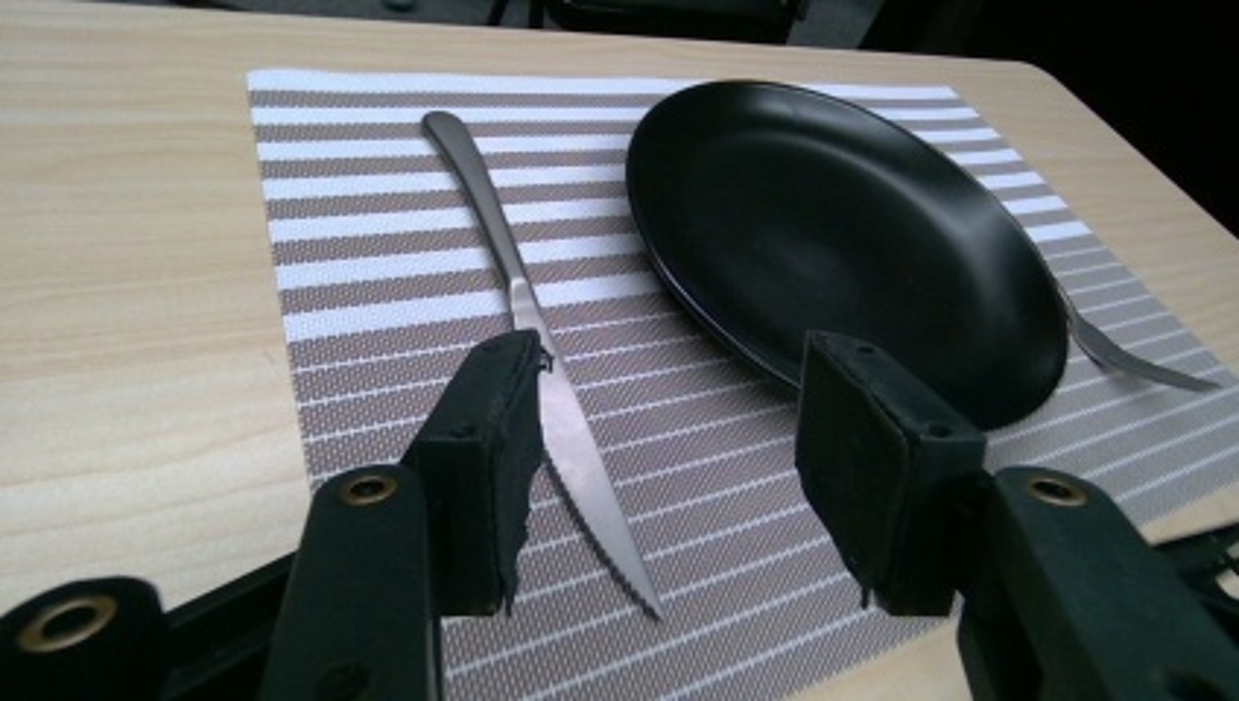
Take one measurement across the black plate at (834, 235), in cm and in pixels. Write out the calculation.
Actual size ≈ 20.4 cm
Opposite edges: (630, 149), (1061, 364)
Apparent size = √((1061 - 630)² + (364 - 149)²) = 482 px
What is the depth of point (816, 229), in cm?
30.6
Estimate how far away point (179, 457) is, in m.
0.180
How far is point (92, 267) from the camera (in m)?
0.207
